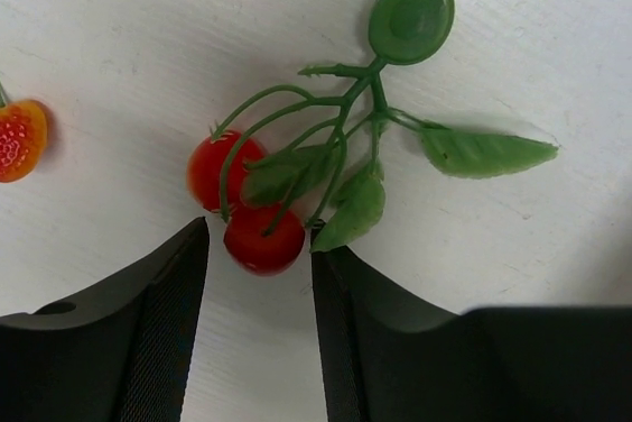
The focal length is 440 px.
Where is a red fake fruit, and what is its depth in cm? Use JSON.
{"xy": [266, 256], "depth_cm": 13.2}
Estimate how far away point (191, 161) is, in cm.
14.1
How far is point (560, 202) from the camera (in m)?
0.14
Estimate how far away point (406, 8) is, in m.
0.11
